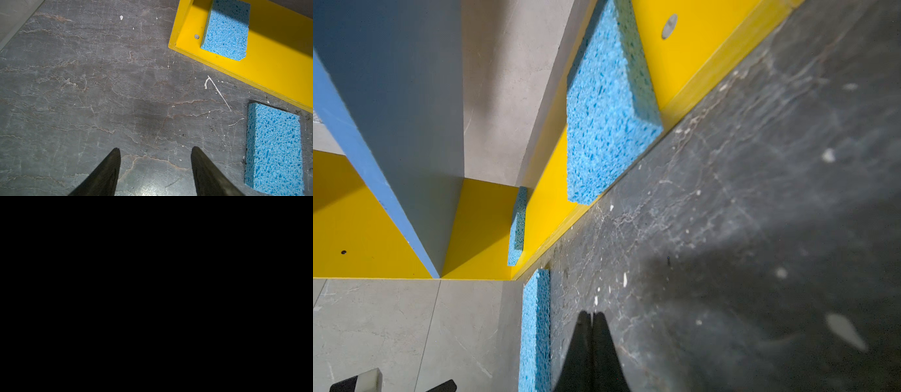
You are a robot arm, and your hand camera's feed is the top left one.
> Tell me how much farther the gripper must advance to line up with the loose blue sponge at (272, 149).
4.9 cm
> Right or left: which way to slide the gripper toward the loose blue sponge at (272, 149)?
right
